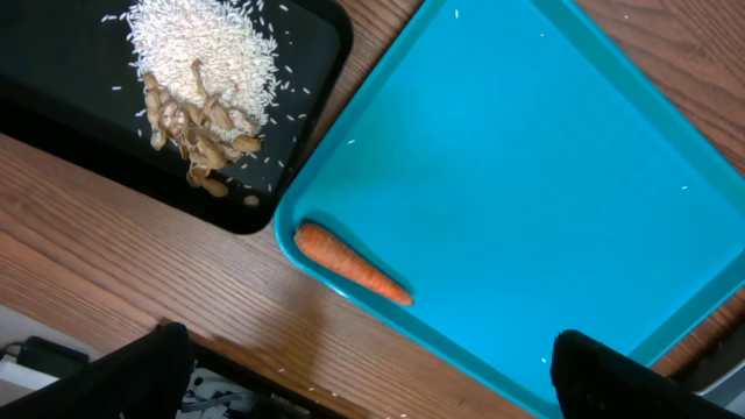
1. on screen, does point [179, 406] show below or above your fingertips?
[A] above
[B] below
B
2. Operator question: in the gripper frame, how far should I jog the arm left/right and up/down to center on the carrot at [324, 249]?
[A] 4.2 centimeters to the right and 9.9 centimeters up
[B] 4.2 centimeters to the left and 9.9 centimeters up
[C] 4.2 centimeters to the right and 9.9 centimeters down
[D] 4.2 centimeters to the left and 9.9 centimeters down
D
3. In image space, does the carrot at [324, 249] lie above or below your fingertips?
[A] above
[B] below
A
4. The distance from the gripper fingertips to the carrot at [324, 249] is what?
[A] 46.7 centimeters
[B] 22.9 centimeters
B
